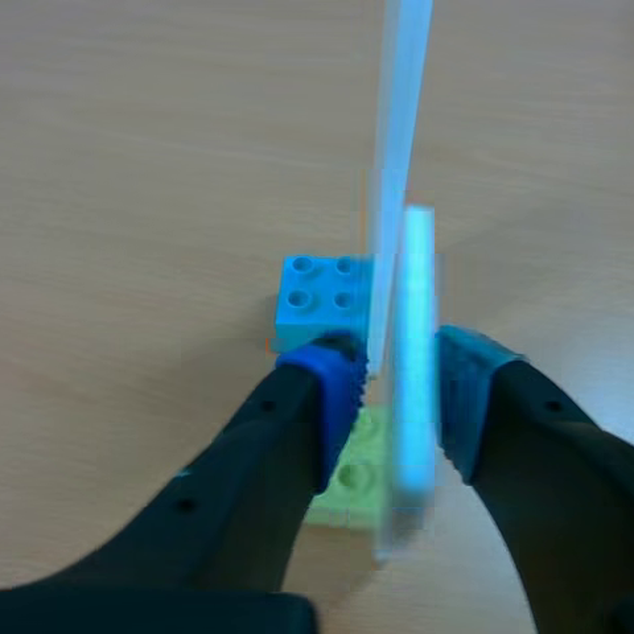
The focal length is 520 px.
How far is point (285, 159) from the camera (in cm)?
25.6
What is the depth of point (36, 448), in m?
0.170
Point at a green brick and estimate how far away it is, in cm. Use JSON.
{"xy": [352, 502], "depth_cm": 15.3}
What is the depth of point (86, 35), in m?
0.320
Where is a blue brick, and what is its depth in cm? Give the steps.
Location: (325, 291)
Edge pixels: (277, 303), (367, 305)
Apparent span = sqrt((367 - 277)**2 + (305 - 303)**2) = 90 px
Real span ~ 2.8 cm
Distance from the camera = focal length * real span / apparent span = 520 * 2.8 / 90 = 16.2 cm
